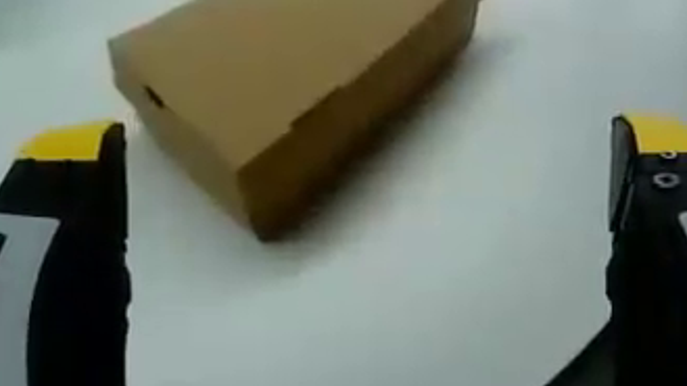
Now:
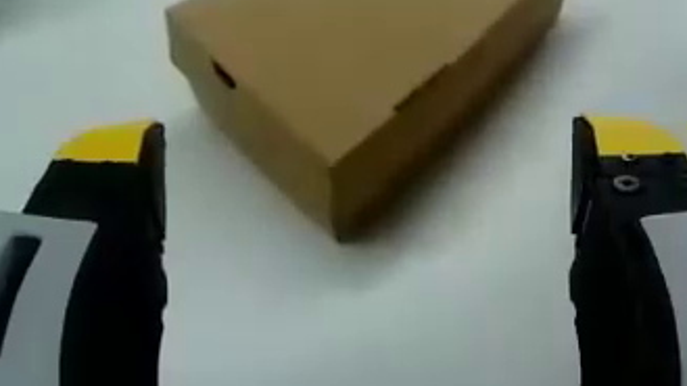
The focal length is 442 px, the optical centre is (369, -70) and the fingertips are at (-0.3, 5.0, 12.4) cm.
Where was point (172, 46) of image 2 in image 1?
[114, 72]
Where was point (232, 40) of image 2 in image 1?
[163, 68]
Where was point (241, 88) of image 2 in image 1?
[168, 108]
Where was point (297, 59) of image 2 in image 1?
[215, 83]
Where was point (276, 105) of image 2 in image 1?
[196, 121]
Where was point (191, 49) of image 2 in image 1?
[128, 75]
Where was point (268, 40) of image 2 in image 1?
[195, 68]
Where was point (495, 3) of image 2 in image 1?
[394, 30]
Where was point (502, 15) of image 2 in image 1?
[396, 42]
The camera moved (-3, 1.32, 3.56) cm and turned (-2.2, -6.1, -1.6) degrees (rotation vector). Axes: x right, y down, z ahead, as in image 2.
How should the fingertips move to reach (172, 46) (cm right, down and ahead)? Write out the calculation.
In image 1: (114, 72)
Lens distortion: too large to triangulate
Depth ≈ 26.0 cm
Right of the camera ≈ -12.8 cm
Down from the camera ≈ 7.6 cm
From the fingertips = (right, down, depth) − fingertips = (-12.8, 7.6, 26.0) − (-0.3, 5.0, 12.4) = (-12.5, 2.6, 13.6) cm
Between the fingers? no
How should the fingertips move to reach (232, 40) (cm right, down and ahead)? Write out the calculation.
In image 1: (163, 68)
Lens distortion: too large to triangulate
Depth ≈ 22.7 cm
Right of the camera ≈ -7.4 cm
Down from the camera ≈ 6.0 cm
From the fingertips = (right, down, depth) − fingertips = (-7.4, 6.0, 22.7) − (-0.3, 5.0, 12.4) = (-7.1, 1.0, 10.3) cm
Between the fingers? no
